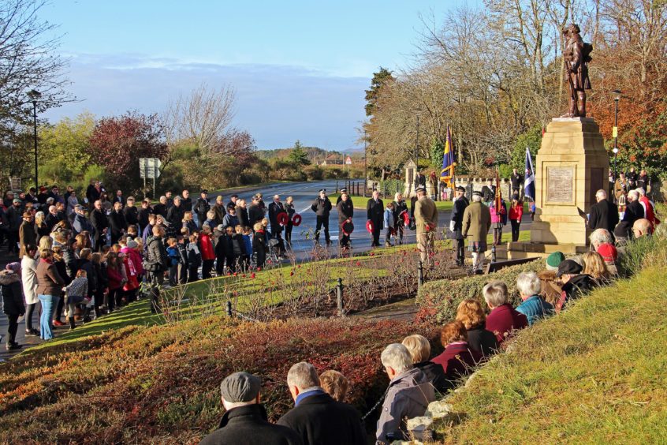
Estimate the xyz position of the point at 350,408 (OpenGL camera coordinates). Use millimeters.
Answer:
(118, -1293, -4996)

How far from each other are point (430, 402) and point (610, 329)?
198 centimetres

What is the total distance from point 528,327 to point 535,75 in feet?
140

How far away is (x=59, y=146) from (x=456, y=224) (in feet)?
112

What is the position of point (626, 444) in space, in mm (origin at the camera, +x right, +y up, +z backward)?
(1798, -1362, -4402)

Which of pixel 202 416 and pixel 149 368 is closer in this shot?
pixel 202 416

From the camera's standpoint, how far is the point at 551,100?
153ft

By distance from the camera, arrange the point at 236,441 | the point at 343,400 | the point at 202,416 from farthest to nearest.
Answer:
the point at 202,416
the point at 343,400
the point at 236,441

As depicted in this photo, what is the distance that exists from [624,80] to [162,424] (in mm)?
42299

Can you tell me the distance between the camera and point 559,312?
7852 millimetres

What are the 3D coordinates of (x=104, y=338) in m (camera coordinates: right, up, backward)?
(-3.47, -1.76, -10.87)

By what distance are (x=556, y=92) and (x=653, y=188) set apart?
9708 millimetres

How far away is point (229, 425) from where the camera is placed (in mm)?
4066

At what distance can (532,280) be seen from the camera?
8.32 m

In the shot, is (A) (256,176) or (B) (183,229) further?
(A) (256,176)

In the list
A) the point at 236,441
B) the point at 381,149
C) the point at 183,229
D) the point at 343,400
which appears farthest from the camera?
the point at 381,149

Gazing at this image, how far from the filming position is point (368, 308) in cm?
1259

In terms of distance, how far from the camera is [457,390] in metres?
6.02

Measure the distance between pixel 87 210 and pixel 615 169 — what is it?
24.3 m

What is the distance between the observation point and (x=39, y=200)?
84.7 ft

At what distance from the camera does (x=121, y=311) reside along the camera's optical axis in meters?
14.7

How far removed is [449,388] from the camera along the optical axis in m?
6.30
